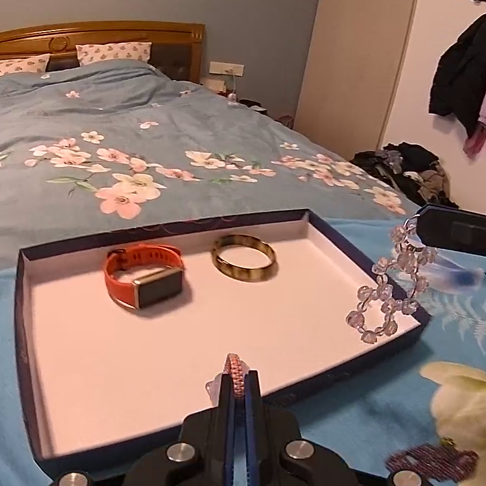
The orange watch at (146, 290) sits 24.8 centimetres from the camera.
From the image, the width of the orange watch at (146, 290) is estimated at 6.1 centimetres.
